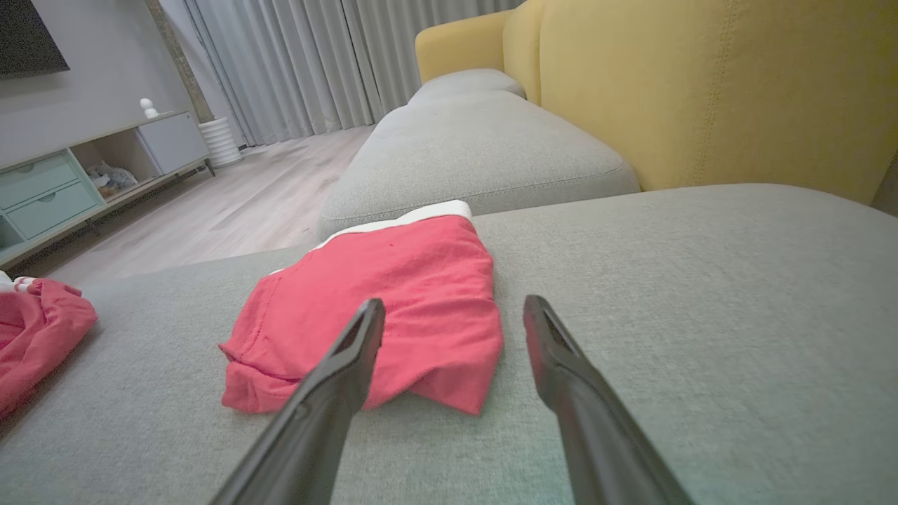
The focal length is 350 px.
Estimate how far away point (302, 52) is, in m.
3.084
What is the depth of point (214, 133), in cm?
274.0
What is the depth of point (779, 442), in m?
0.138
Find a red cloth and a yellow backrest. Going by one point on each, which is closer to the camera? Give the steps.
Red cloth: pixel (416, 265), depth: about 23.2 cm
Yellow backrest: pixel (734, 92), depth: about 40.9 cm
Depths: 23.2 < 40.9
Answer: red cloth
